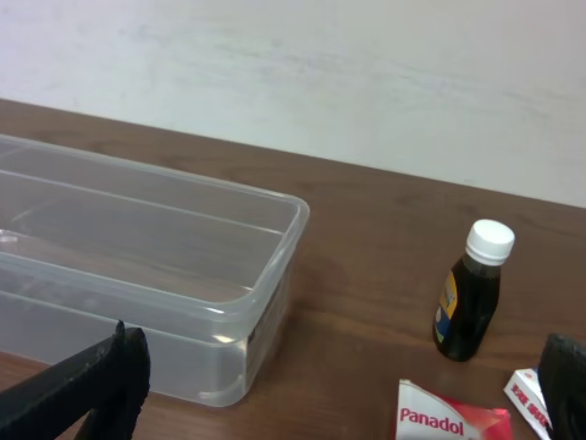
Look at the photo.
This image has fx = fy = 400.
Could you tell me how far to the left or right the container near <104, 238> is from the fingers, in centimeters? Left by 21.5 cm.
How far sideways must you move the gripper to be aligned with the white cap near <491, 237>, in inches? Right by 3.9 in.
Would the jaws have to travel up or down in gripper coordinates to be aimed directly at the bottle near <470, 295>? Down.
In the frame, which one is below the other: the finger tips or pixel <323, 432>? Pixel <323, 432>.
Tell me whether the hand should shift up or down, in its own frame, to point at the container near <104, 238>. Down.
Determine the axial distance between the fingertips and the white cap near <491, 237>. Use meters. 0.169 m.
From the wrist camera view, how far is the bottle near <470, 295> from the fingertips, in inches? 8.5 in.
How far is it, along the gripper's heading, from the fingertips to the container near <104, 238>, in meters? 0.238 m.
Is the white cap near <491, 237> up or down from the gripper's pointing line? Down.
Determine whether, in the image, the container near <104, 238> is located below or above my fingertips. Above.
